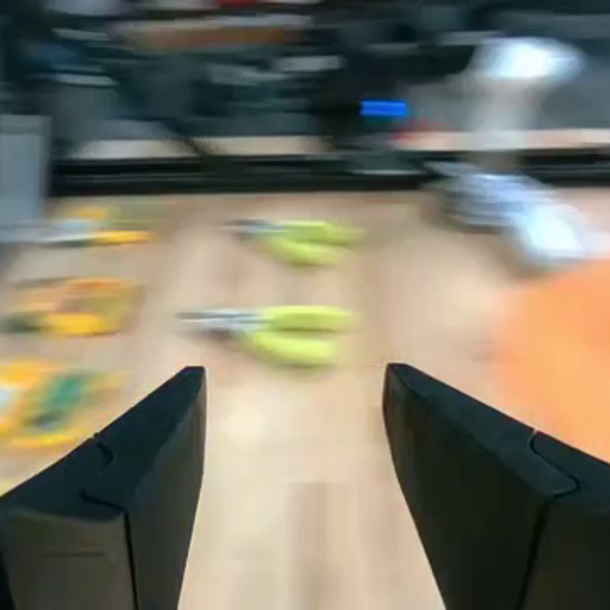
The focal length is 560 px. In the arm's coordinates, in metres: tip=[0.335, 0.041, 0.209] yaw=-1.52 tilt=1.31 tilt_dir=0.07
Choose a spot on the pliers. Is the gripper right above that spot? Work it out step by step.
Pliers: pixel (280, 331)
Where the gripper would land: below the image
Offset right in the image ≈ -0.003 m
Offset up in the image ≈ 0.281 m
Image right, in the arm's axes = (cos(yaw), sin(yaw)) = (cos(-1.52), sin(-1.52)) = (0.051, -0.999)
Image up, in the arm's axes = (-sin(yaw), cos(yaw)) = (0.999, 0.051)
Move = offset right * image right + offset up * image up = -0.003 * (0.051, -0.999) + 0.281 * (0.999, 0.051) = (0.281, 0.017) m
Target = tip + move = (0.335, 0.041) + (0.281, 0.017) = (0.616, 0.058) m
Distance to move = sqrt(0.281^2 + 0.017^2) = 0.282 m
Lined up (within 0.02 m)? 0.282 >= 0.02, so no
